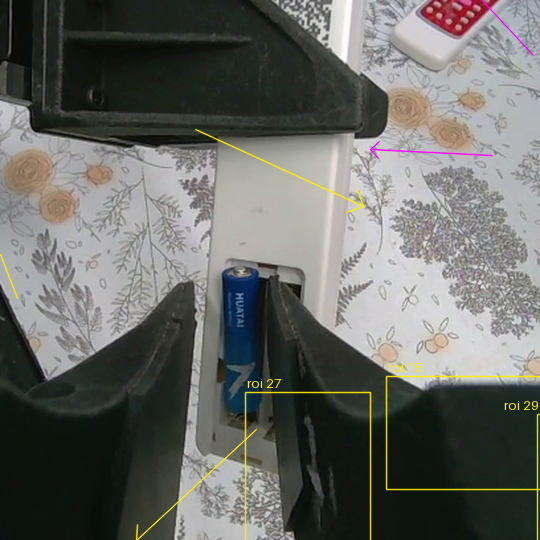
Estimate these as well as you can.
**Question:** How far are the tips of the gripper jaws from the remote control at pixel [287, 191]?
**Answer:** 3.4 centimeters.

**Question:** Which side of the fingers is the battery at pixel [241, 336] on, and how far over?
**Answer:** Right: 0.3 centimeters.

